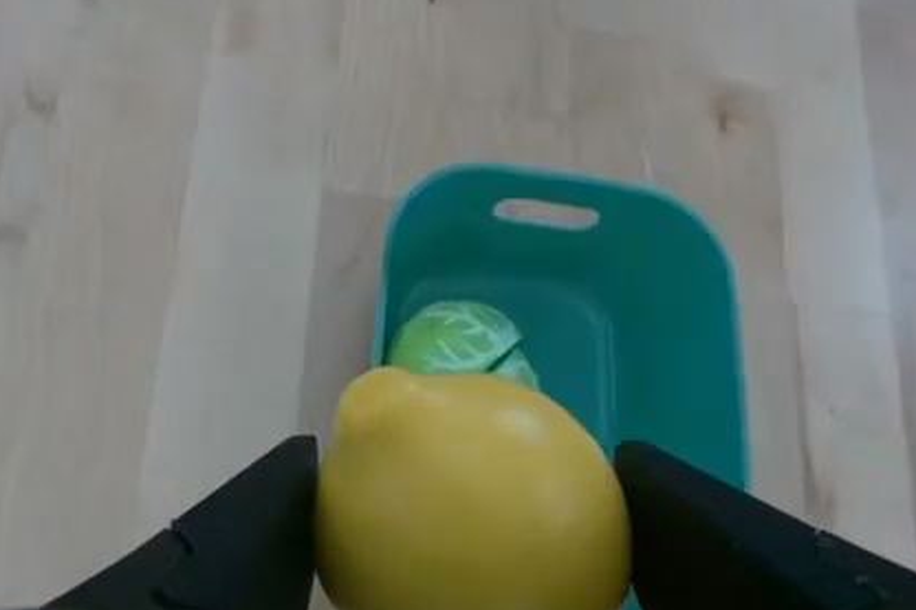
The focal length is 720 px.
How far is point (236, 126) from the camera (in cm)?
25.7
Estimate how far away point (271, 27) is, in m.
0.270
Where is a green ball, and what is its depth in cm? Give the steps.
Position in the image: (461, 338)
Opposite edges: (399, 331), (519, 347)
Span in the image = √((519 − 399)² + (347 − 331)²) = 121 px
Physical span ≈ 3.6 cm
Distance = focal length × physical span / span in the image = 720 × 3.6 / 121 = 21.4 cm
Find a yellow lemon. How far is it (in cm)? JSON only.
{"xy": [470, 500], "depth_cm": 8.3}
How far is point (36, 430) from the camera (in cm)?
21.9
